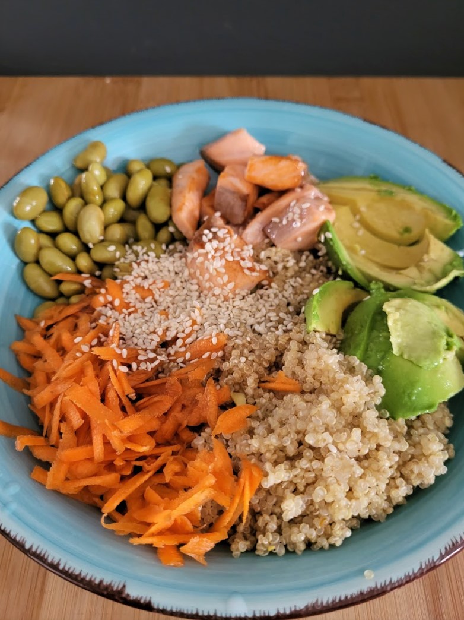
**Quick check: width of the cooked salmon piece near (292, 219) (millimeters)? Answer in a sentence.**
Measured across, the cooked salmon piece near (292, 219) comes to 23 millimeters.

**how far between the cooked quinoa pile near (289, 429) and the green avocado wedge near (393, 209)
(in millimeters) Answer in a sentence.**
Between the cooked quinoa pile near (289, 429) and the green avocado wedge near (393, 209), the distance is 117 millimeters.

**Length of the cooked salmon piece near (292, 219) (longest side) (millimeters)? Answer in a sentence.**
The estimate for the length of the cooked salmon piece near (292, 219) is 38 millimeters.

**The edamame bean near (158, 203) length (millimeters)? Answer in a sentence.**
The real-world length of the edamame bean near (158, 203) comes to approximately 16 millimeters.

**Let me know the depth of the cooked salmon piece near (292, 219). (in millimeters) Answer in a sentence.**
The cooked salmon piece near (292, 219) appears at a camera distance of 334 millimeters.

**Could you tell me the width of the edamame bean near (158, 203) (millimeters)? Answer in a sentence.**
The real width of the edamame bean near (158, 203) is roughly 11 millimeters.

